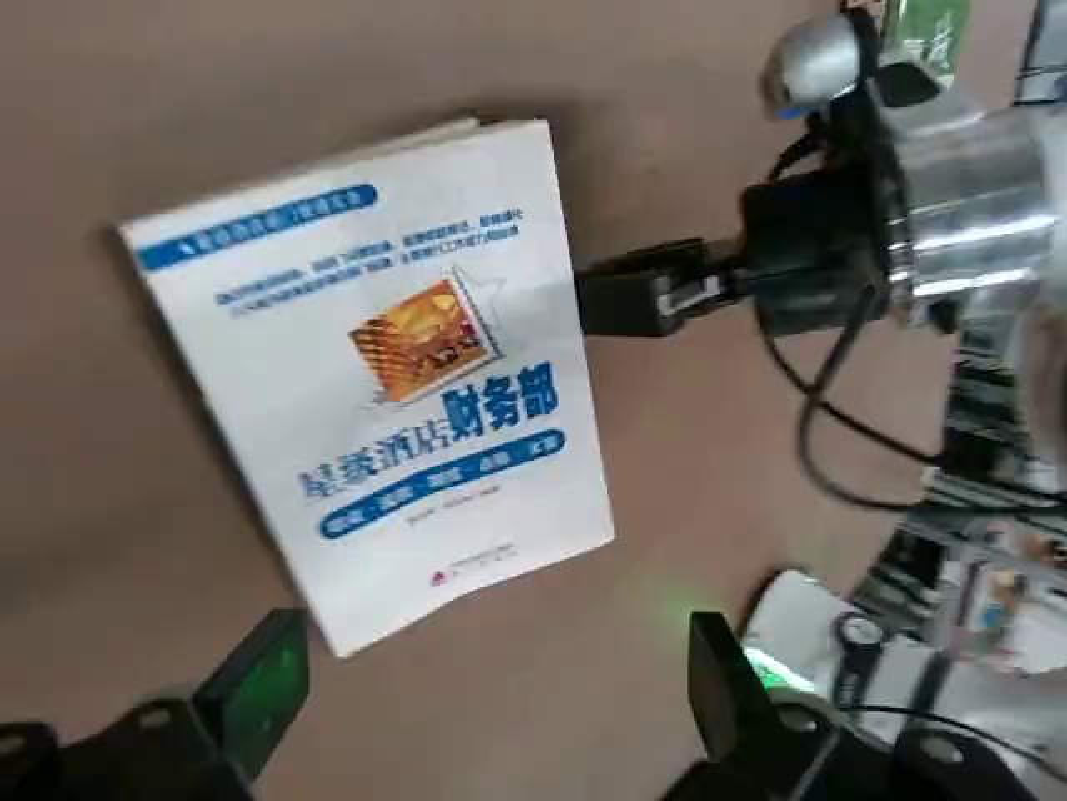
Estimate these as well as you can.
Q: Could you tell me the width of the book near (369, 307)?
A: About 16.9 centimetres
